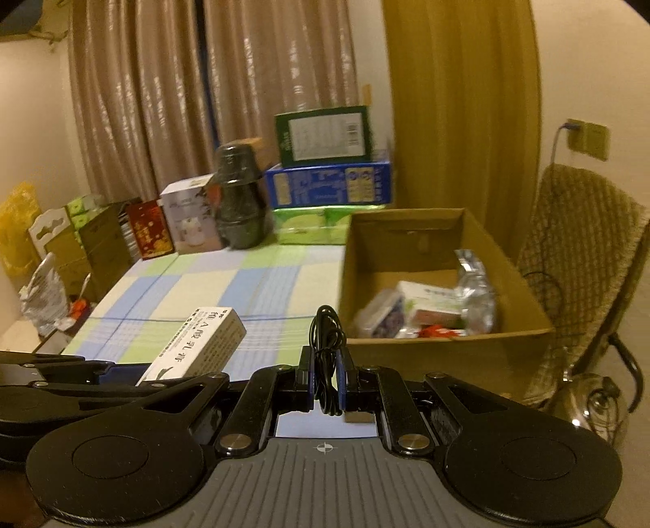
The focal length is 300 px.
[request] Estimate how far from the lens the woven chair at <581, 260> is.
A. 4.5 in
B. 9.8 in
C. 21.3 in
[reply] C
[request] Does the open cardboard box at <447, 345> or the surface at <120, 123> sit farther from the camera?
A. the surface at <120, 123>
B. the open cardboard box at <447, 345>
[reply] A
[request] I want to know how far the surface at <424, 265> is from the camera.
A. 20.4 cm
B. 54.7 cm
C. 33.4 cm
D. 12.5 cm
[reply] B
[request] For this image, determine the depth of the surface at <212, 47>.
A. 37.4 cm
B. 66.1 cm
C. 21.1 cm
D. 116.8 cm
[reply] D
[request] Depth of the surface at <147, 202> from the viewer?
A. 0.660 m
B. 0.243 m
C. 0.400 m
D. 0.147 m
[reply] A
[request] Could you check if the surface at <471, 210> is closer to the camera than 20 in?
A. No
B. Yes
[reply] A
